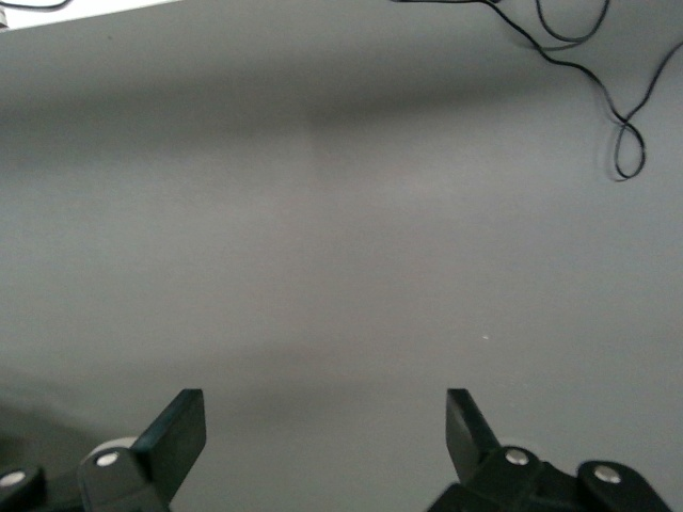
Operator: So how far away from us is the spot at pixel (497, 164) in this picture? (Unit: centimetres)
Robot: That's 53.9 centimetres.
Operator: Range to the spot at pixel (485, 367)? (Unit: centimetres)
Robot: About 56.3 centimetres.
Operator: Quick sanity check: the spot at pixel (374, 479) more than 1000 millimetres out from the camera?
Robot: no
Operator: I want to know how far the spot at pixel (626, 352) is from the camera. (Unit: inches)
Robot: Depth: 21.8 inches.
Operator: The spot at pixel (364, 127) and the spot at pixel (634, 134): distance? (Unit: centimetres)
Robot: Roughly 34.9 centimetres.
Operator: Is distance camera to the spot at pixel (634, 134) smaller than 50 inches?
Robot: yes
